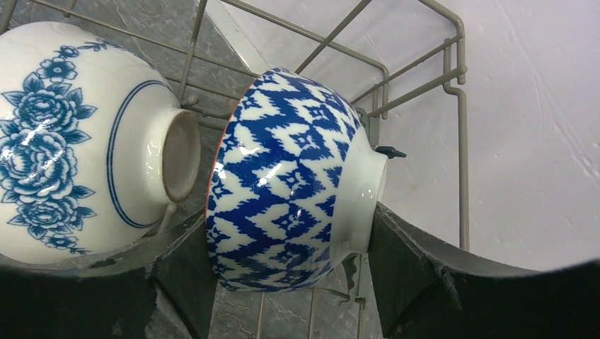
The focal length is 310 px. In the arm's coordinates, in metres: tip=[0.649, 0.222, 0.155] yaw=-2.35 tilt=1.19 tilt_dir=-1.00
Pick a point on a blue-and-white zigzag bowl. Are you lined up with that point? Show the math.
Blue-and-white zigzag bowl: pixel (286, 179)
Going straight down, the gripper lands at: (295, 204)
Offset right in the image ≈ -0.025 m
Offset up in the image ≈ 0.003 m
Image right, in the arm's axes = (cos(yaw), sin(yaw)) = (cos(-2.35), sin(-2.35)) = (-0.703, -0.711)
Image up, in the arm's axes = (-sin(yaw), cos(yaw)) = (0.711, -0.703)
Move = offset right * image right + offset up * image up = -0.025 * (-0.703, -0.711) + 0.003 * (0.711, -0.703) = (0.020, 0.016) m
Target = tip + move = (0.649, 0.222) + (0.020, 0.016) = (0.669, 0.238) m
Distance to move = sqrt(0.020^2 + 0.016^2) = 0.026 m
Lined up (within 0.02 m)? 0.026 >= 0.02, so no
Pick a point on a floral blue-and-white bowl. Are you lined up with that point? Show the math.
Floral blue-and-white bowl: pixel (78, 140)
Going straight down, the gripper lands at: (295, 204)
Offset right in the image ≈ -0.091 m
Offset up in the image ≈ 0.018 m
Image right, in the arm's axes = (cos(yaw), sin(yaw)) = (cos(-2.35), sin(-2.35)) = (-0.703, -0.711)
Image up, in the arm's axes = (-sin(yaw), cos(yaw)) = (0.711, -0.703)
Move = offset right * image right + offset up * image up = -0.091 * (-0.703, -0.711) + 0.018 * (0.711, -0.703) = (0.077, 0.052) m
Target = tip + move = (0.649, 0.222) + (0.077, 0.052) = (0.726, 0.274) m
Distance to move = sqrt(0.077^2 + 0.052^2) = 0.093 m
Lined up (within 0.02 m)? 0.093 >= 0.02, so no
